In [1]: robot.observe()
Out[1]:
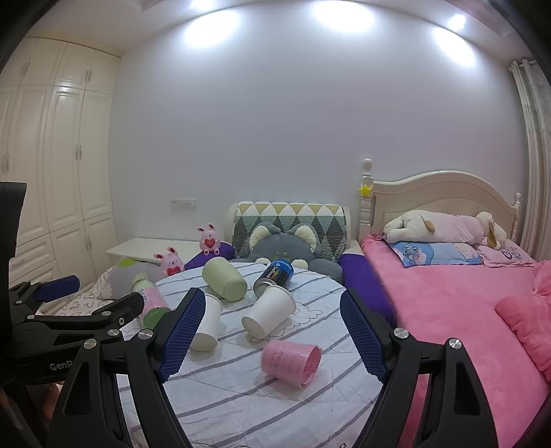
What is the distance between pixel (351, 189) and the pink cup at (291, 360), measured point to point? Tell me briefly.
120.4 cm or so.
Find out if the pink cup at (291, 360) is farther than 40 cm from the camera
Nope
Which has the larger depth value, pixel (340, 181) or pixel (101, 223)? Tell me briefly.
Pixel (101, 223).
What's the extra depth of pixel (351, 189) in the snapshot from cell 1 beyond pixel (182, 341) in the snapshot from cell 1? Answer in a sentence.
That's about 116.8 cm.
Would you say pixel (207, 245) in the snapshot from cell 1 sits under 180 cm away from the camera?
Yep
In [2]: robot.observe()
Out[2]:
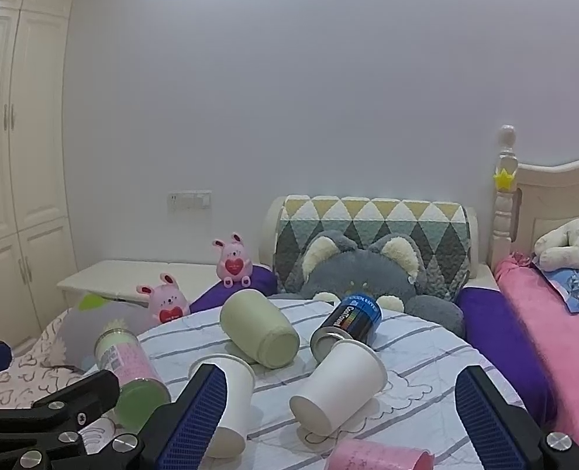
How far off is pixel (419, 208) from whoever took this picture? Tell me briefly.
119.4 cm.
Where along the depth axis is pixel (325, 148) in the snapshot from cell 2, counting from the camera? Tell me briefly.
133.0 cm from the camera.
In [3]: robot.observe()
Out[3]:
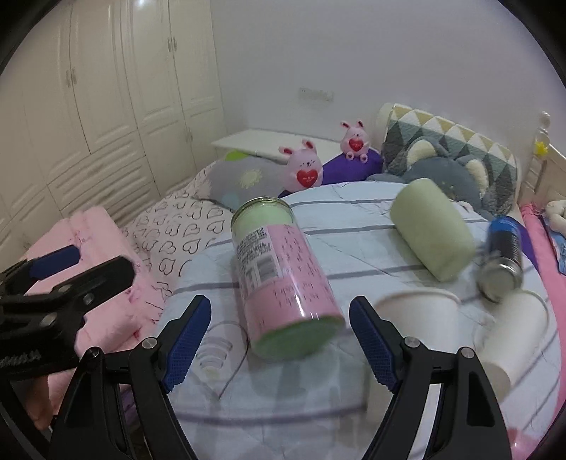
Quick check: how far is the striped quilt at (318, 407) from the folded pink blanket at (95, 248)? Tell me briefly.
Roughly 91.4 cm in a straight line.
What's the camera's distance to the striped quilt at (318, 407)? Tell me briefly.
About 12.4 cm.
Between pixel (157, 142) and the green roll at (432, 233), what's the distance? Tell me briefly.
Looks like 177.2 cm.
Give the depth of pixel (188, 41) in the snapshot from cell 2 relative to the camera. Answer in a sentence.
The depth is 140.7 cm.
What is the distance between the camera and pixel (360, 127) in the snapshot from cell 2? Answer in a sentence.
I'd estimate 126.9 cm.
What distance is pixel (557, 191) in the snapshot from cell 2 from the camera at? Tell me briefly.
Depth: 104.3 cm.
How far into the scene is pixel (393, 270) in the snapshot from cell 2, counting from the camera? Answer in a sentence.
The camera is 102.9 cm from pixel (393, 270) in the snapshot from cell 2.
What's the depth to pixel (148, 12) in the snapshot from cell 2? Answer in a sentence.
I'd estimate 143.5 cm.
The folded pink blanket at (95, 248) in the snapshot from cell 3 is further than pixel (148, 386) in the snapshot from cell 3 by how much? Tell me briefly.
by 58.5 cm
